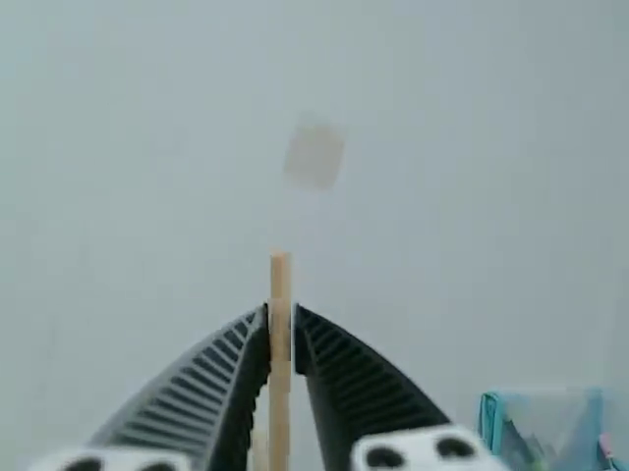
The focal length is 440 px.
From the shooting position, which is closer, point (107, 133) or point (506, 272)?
point (107, 133)

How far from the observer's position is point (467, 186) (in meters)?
0.456

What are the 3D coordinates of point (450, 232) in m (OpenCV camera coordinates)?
(0.144, -0.005, 0.462)

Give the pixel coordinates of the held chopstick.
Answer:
[281,285]

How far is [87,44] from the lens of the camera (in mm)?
329

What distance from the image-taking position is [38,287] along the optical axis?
35.5 cm

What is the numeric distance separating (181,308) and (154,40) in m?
0.221

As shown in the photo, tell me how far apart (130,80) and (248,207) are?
13.6 centimetres

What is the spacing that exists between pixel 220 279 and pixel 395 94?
0.234 meters

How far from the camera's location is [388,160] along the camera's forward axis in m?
0.425

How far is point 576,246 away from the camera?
515 mm

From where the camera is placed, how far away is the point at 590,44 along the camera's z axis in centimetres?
45.7

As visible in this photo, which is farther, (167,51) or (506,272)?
(506,272)

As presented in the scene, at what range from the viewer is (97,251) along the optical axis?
364 mm

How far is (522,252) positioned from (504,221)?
4.6 cm

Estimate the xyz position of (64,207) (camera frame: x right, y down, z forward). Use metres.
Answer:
(-0.193, -0.023, 0.348)

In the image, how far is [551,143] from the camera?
472 millimetres
